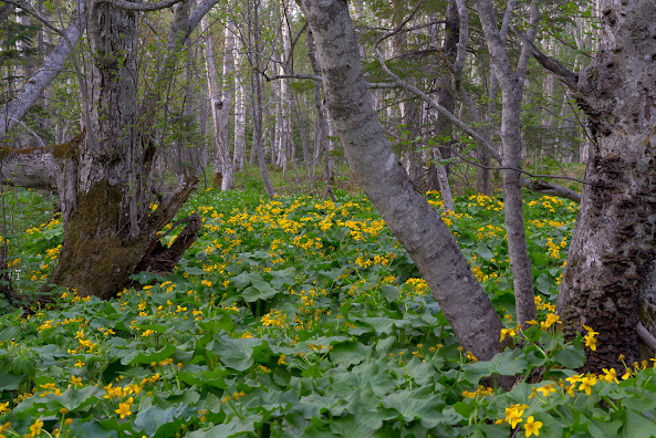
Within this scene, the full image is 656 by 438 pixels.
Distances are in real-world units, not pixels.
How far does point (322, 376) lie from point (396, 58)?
7797 millimetres

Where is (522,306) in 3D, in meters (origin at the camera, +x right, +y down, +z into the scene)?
(1.04, 0.47, 3.23)

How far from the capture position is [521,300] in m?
3.24

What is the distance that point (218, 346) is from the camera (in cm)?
327

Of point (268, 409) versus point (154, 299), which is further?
point (154, 299)

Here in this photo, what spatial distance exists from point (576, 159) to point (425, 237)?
27.9m

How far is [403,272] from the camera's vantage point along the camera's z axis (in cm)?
538

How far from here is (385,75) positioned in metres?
8.95

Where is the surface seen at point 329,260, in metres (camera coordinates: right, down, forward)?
(0.01, 0.40, 6.00)

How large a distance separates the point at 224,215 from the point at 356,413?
756cm

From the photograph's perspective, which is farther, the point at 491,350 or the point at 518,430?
the point at 491,350

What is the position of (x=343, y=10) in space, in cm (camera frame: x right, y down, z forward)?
(7, -93, 285)

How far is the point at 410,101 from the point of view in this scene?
32.8 ft

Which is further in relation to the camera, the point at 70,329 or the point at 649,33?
the point at 70,329

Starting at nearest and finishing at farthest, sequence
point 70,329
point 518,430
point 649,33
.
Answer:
1. point 518,430
2. point 649,33
3. point 70,329

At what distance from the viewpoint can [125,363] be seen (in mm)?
3366

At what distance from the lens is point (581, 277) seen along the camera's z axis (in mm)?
2991

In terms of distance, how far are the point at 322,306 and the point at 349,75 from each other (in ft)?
7.28

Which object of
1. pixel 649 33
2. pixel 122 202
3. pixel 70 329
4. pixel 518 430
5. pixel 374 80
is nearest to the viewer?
pixel 518 430

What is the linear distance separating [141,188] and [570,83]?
416 cm

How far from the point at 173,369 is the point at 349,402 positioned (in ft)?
3.79

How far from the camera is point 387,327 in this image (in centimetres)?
340

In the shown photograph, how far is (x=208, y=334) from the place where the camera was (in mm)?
3679
